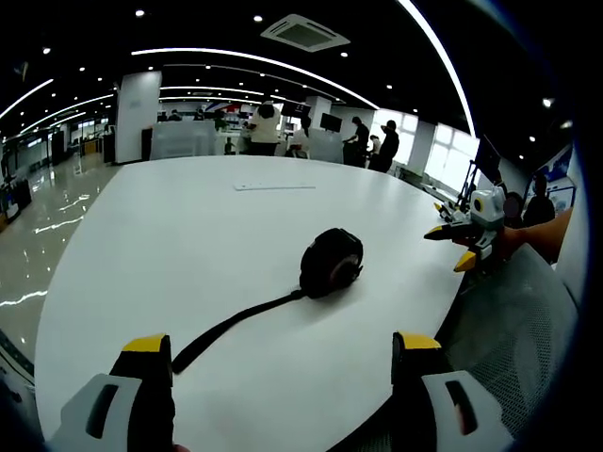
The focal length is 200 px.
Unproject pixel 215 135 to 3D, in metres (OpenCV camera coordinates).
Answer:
(-0.525, -0.719, 1.198)

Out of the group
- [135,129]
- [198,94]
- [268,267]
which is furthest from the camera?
[198,94]

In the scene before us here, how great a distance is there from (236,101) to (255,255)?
730.8cm

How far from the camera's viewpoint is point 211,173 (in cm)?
65.9

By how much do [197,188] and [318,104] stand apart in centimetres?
711.7

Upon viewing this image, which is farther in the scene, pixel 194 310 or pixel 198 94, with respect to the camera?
pixel 198 94

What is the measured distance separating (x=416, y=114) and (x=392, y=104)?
0.838m

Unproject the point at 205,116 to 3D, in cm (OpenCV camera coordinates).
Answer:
(-276.3, -397.4, 524.3)

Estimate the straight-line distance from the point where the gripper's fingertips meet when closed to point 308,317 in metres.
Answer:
0.119

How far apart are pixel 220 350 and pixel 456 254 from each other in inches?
26.20

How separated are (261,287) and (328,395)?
0.517 ft

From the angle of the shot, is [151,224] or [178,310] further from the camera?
[151,224]

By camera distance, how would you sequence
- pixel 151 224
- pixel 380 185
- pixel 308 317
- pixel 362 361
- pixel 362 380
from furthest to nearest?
pixel 380 185
pixel 151 224
pixel 308 317
pixel 362 361
pixel 362 380

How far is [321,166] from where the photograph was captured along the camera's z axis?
3.759 ft

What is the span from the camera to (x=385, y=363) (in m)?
0.178

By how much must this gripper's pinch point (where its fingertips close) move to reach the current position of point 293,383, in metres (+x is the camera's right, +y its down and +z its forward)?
(-0.001, 0.078, 0.037)

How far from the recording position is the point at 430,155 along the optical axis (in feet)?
13.781

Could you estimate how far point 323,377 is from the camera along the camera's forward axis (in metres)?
0.162

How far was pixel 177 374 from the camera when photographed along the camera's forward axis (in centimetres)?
13.3

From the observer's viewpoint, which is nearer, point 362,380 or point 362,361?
point 362,380

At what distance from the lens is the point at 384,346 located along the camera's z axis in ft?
0.654

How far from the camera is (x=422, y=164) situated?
439.6 centimetres

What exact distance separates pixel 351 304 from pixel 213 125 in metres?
1.418

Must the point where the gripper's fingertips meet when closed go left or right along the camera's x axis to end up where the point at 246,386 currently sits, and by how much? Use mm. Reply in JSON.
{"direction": "left", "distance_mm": 44}

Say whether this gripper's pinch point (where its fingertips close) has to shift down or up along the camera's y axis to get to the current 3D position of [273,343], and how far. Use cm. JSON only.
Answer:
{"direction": "down", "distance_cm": 5.1}

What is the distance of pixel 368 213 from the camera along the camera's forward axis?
0.579m

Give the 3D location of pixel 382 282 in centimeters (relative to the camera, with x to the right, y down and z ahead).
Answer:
(15.3, 7.3, 30.6)
